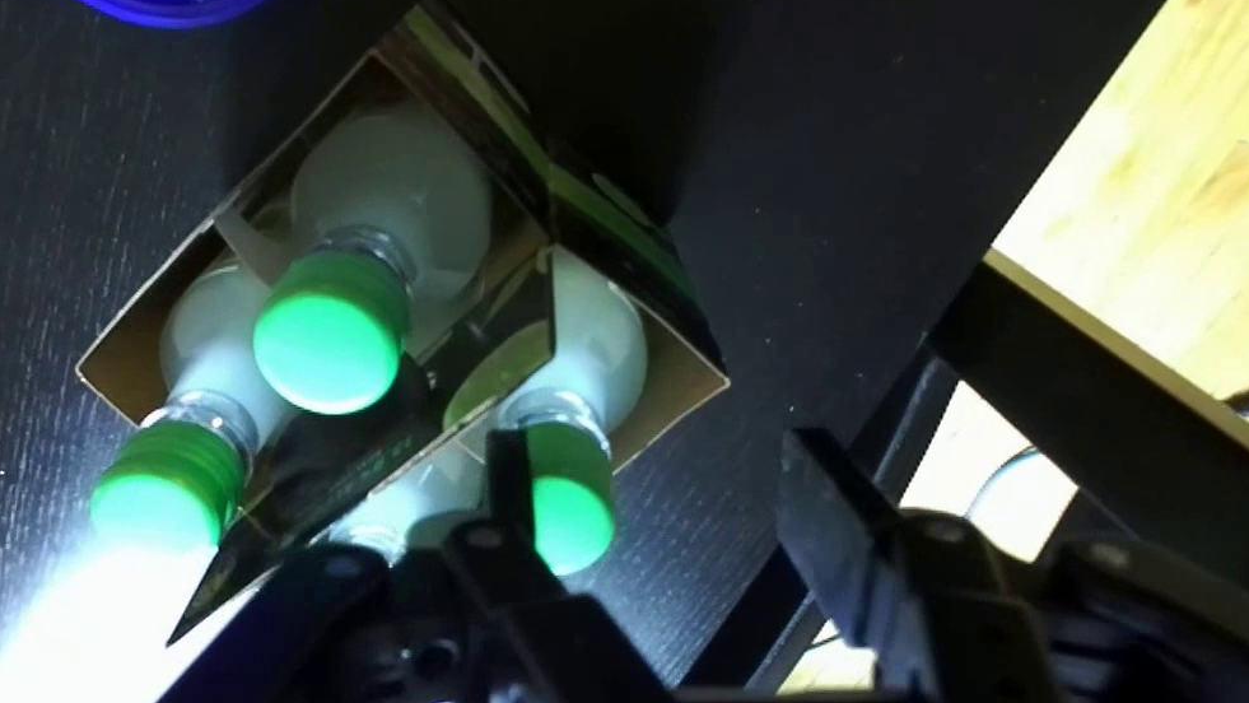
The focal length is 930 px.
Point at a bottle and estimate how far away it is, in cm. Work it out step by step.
Position in the image: (394, 191)
Edges: (291, 201), (433, 311)
Apparent span = sqrt((433 - 291)^2 + (311 - 201)^2) = 180 px
True span: about 4.0 cm
Distance = focal length * true span / apparent span = 930 * 4.0 / 180 = 20.7 cm
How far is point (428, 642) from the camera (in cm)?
11.7
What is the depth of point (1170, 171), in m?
1.001
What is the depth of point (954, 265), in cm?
31.5
